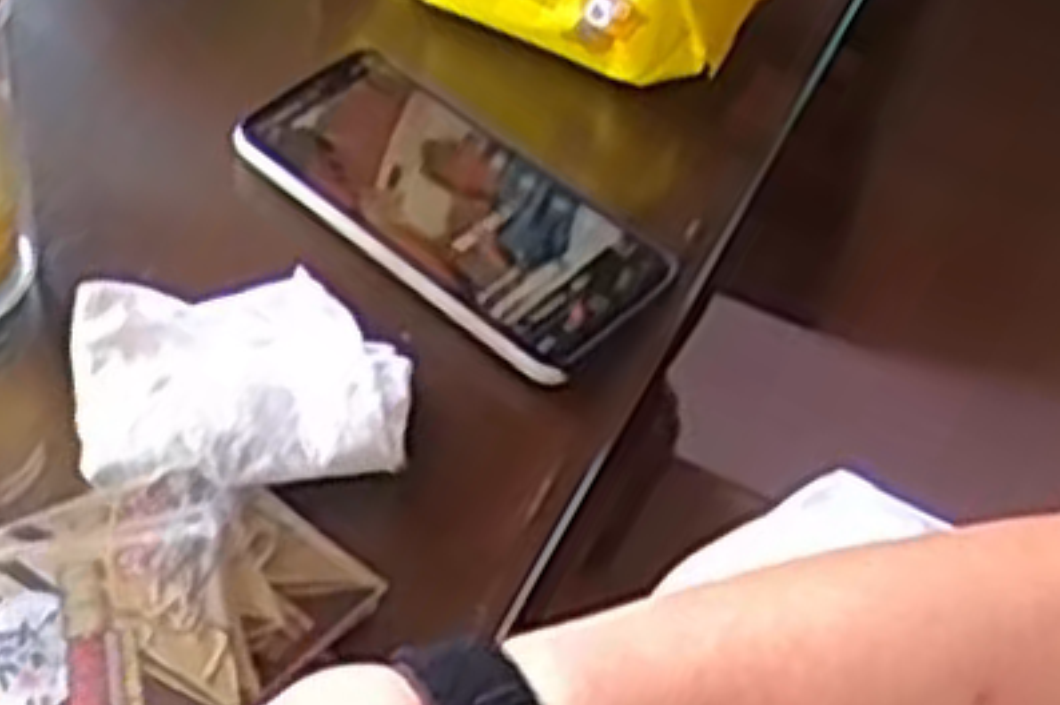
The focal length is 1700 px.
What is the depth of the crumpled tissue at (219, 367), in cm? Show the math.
Endpoints: (73, 390), (411, 373)
Actual size: about 11.2 cm
Apparent size = sqrt((411 - 73)^2 + (390 - 373)^2) = 338 px
Depth = focal length * actual size / apparent size = 1700 * 11.2 / 338 = 56.3 cm
